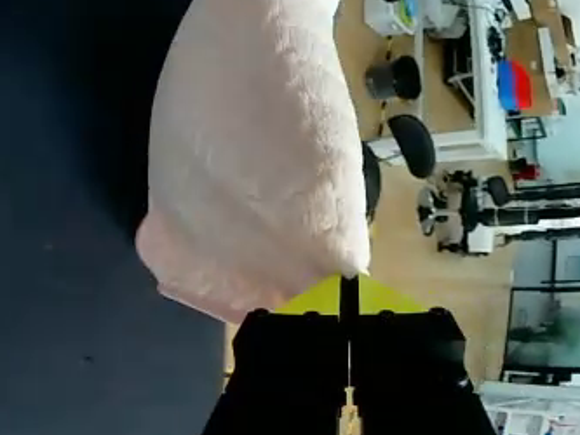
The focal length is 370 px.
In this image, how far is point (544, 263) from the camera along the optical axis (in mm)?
3936

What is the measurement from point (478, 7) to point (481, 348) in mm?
3361

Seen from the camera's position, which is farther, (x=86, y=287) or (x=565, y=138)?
(x=565, y=138)

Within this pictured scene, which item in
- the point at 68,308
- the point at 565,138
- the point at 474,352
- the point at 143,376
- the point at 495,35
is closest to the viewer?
the point at 68,308

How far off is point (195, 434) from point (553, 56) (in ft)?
9.727

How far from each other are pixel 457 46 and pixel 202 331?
298.9 cm

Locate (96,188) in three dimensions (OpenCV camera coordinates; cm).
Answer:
(-21.9, -2.3, 37.3)

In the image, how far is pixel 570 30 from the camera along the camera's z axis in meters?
2.135

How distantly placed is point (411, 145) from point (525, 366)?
13.901 ft

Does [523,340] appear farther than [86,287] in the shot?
Yes

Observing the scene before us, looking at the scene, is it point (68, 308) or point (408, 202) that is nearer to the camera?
point (68, 308)

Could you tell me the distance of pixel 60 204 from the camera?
0.344 meters

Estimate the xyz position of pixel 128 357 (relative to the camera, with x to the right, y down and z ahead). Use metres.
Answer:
(-0.202, 0.177, 0.399)

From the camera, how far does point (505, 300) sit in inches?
158.40

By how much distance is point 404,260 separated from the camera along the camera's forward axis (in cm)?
227.9

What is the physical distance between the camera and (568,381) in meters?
3.272

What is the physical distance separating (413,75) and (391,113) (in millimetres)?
304

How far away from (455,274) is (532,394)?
1.876 metres

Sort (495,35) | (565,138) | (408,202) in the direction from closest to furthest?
(495,35)
(408,202)
(565,138)

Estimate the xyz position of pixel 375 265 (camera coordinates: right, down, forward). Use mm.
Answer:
(475, 279, 2041)

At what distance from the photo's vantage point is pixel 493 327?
3669mm

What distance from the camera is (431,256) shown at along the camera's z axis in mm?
2530

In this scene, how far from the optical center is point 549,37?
2.021 meters
